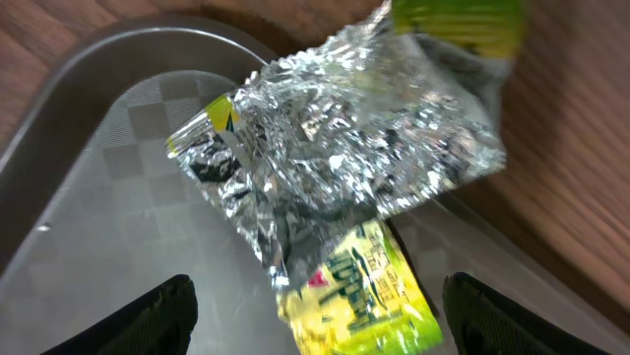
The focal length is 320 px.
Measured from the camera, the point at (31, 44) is 107 millimeters away.
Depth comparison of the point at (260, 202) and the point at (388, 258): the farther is the point at (388, 258).
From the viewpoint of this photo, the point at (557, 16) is 124 millimeters away.
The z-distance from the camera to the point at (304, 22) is 114 millimeters.
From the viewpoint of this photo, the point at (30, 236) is 117 millimeters away.
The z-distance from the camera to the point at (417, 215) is 133 millimeters.
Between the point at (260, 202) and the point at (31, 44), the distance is 96 millimeters.
